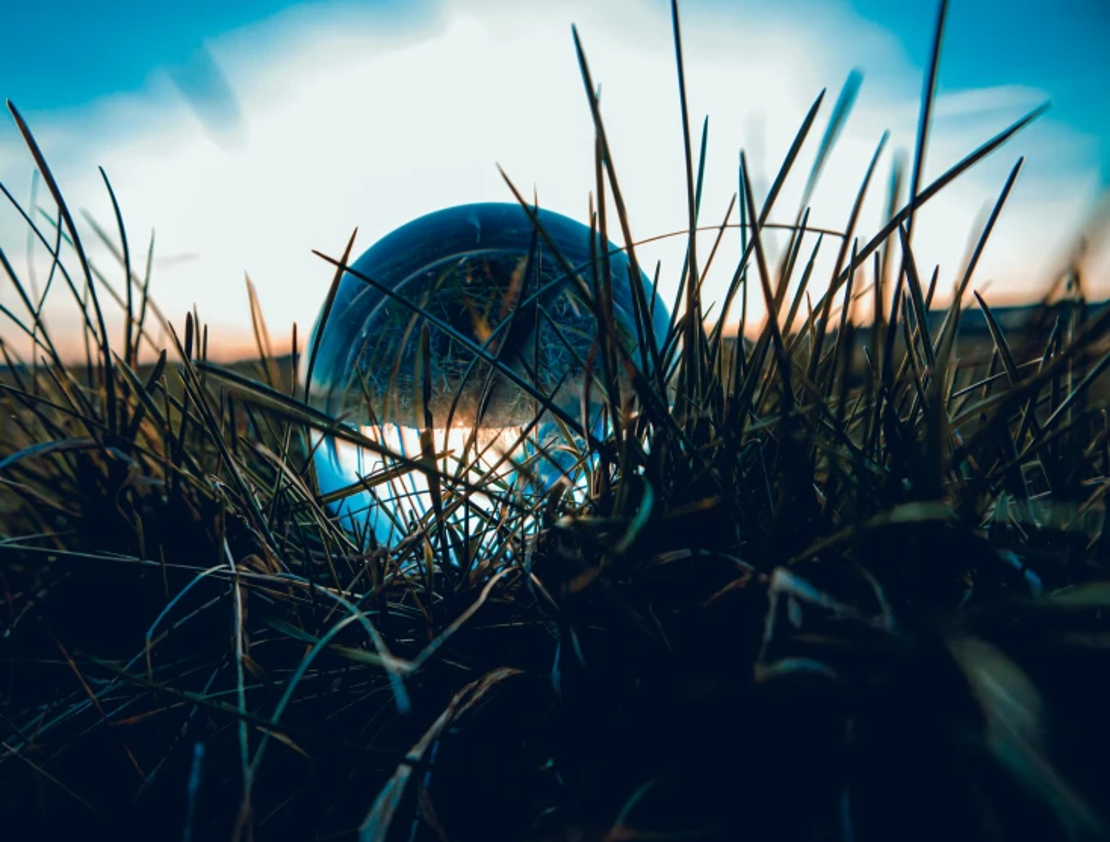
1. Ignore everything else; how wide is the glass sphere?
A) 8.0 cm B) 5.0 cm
A)
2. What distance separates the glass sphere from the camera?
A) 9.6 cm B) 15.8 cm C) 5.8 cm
B)
